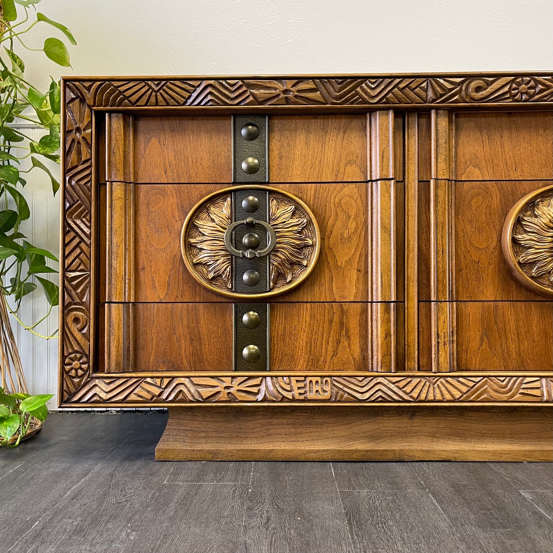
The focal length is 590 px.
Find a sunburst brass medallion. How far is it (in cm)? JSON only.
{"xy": [281, 256], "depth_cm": 115.1}
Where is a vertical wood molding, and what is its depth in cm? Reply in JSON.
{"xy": [441, 242], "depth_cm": 113.5}
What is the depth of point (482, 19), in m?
1.470
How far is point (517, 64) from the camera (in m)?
1.462
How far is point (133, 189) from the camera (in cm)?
115.3
